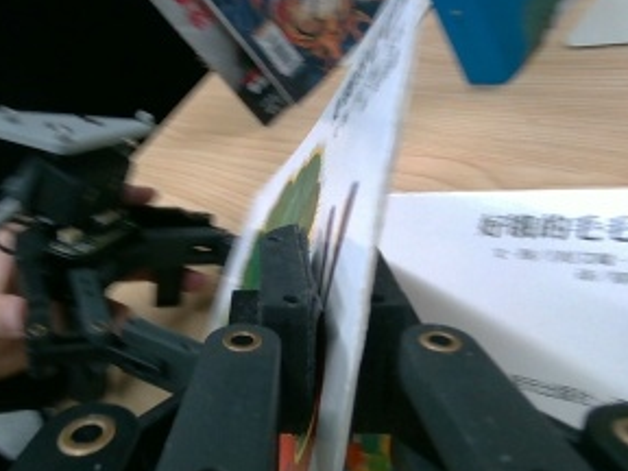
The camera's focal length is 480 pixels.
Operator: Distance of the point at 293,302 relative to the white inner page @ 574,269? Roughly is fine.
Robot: approx 14 centimetres
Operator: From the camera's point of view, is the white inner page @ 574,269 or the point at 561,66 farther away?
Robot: The point at 561,66 is more distant.
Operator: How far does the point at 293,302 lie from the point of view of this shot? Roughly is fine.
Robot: The depth is 8 centimetres.
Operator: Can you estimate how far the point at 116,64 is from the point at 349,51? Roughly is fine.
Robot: Just about 48 centimetres.
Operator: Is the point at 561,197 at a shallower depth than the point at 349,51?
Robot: yes
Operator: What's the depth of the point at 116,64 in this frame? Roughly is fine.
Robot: Around 72 centimetres.
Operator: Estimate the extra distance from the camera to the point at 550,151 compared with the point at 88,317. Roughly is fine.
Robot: I'd say 3 centimetres.
